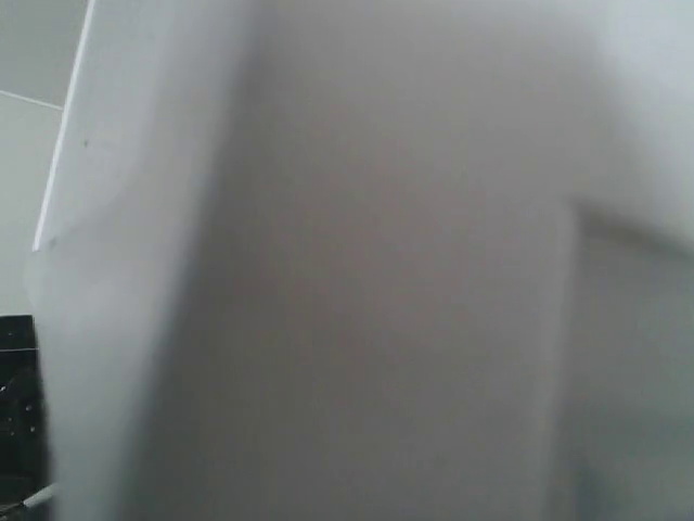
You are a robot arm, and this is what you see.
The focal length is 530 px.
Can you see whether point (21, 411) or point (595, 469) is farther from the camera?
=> point (21, 411)
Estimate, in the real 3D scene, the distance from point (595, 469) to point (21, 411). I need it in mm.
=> 317mm
